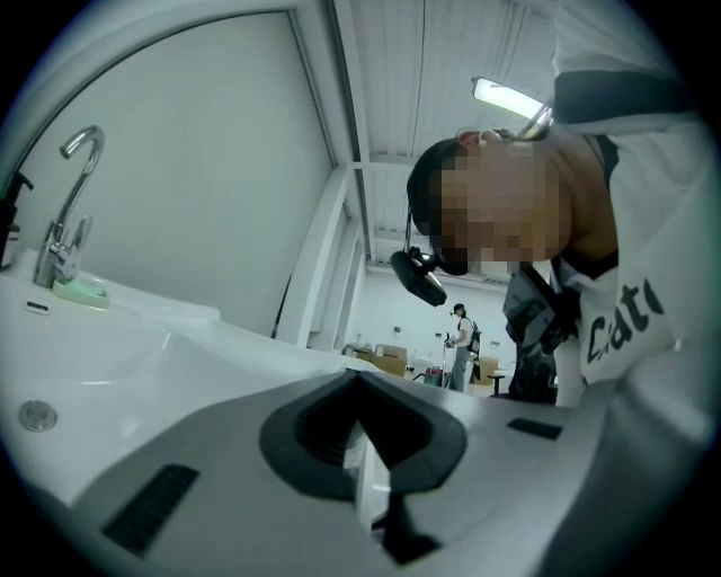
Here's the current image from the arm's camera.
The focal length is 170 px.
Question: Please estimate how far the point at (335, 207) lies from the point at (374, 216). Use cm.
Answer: Approximately 154.2 centimetres

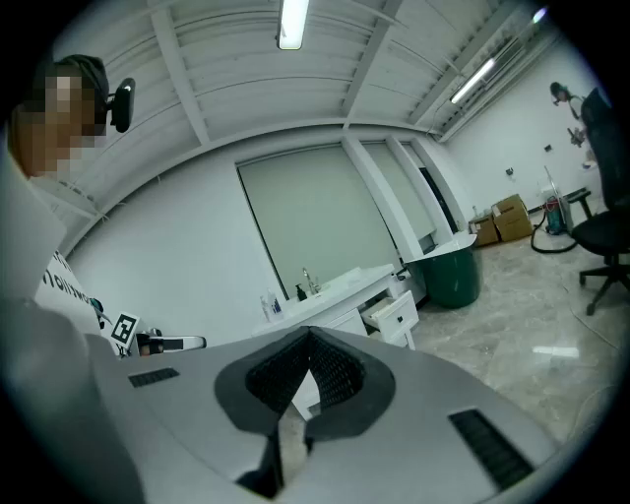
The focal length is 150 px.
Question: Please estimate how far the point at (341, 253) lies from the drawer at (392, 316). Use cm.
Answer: Approximately 98.9 centimetres

